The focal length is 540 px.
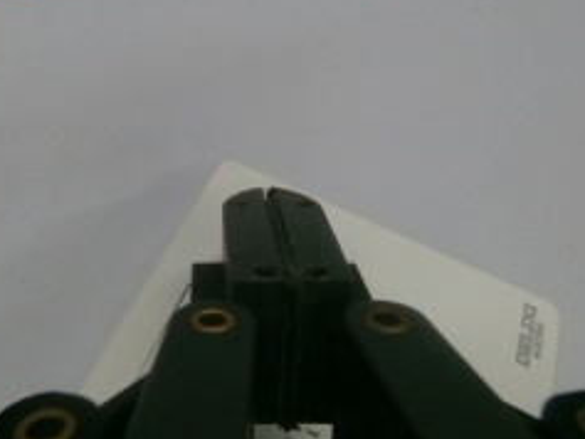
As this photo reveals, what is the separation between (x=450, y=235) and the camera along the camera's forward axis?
0.164 metres

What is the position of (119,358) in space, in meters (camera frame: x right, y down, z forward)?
(-0.032, 0.026, 0.097)

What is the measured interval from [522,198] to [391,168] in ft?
0.136

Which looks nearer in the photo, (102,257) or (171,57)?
(102,257)

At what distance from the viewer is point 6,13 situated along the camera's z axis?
0.173m

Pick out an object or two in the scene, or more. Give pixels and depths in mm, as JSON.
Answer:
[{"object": "power strip", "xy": [443, 289], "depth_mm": 124}]

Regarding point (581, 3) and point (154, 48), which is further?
point (581, 3)

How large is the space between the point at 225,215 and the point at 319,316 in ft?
0.094

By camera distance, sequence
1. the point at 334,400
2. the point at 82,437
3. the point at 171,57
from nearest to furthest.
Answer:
the point at 82,437 < the point at 334,400 < the point at 171,57

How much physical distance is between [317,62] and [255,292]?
5.18 inches

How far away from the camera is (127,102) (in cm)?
16.4

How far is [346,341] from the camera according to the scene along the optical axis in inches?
2.88

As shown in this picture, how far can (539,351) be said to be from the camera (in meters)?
0.122

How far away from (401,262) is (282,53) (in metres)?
0.099

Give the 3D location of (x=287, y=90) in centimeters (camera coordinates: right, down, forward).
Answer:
(-0.2, -4.4, 18.1)

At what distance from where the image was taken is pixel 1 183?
5.52 inches

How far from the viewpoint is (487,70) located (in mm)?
207

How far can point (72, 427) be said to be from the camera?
0.055m
